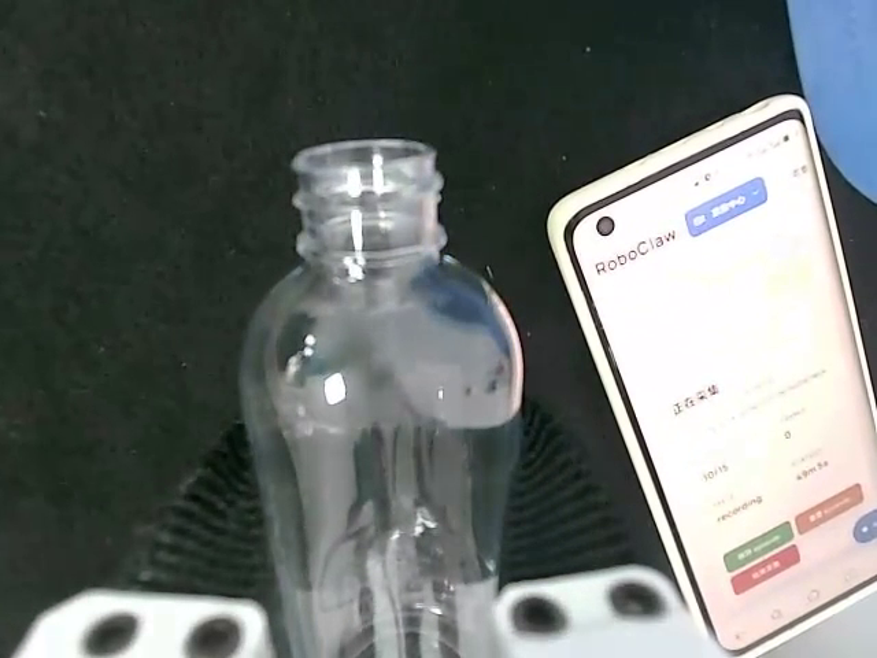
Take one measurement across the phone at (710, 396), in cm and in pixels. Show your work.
Actual span ≈ 7.4 cm
Opposite edges: (623, 429), (860, 340)
Span in the image = sqrt((860 - 623)^2 + (429 - 340)^2) = 253 px
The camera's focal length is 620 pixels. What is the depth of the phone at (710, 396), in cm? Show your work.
Distance = focal length * actual span / span in the image = 620 * 7.4 / 253 = 18.1 cm
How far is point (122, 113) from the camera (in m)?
0.14
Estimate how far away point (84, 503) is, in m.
0.16
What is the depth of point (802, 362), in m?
0.18
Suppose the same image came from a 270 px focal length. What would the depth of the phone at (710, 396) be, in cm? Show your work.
Distance = focal length * actual span / span in the image = 270 * 7.4 / 253 = 7.9 cm
